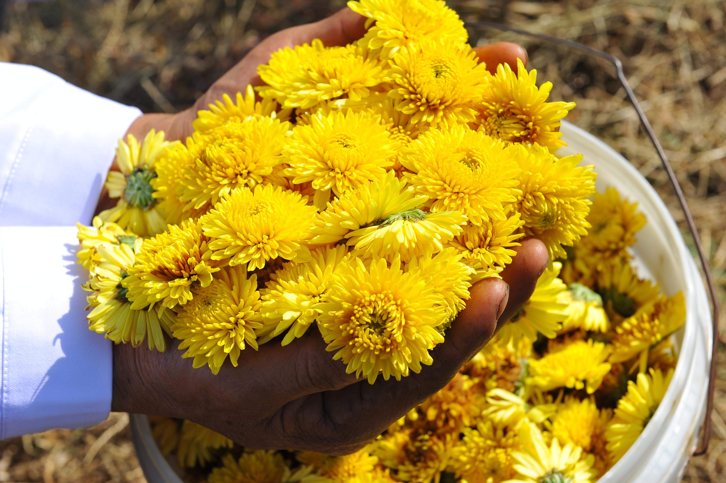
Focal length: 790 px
(1) Which is the far one, pixel x=266, y=375 or the yellow chrysanthemum at x=382, y=319?
Solution: pixel x=266, y=375
(2) Compute the depth of pixel x=308, y=364 in camera coordinates. Roughly is fine.
Solution: 32 cm
(3) I want to know how far pixel x=138, y=388 is from the camera. Roughly is fine.
Solution: 37 cm
(4) How much distance separates the camera from pixel x=441, y=108? Roughly is fine.
Solution: 34 cm
(5) Any idea how far the yellow chrysanthemum at x=382, y=319 is from pixel x=266, y=375? Roughly is fine.
Solution: 7 cm
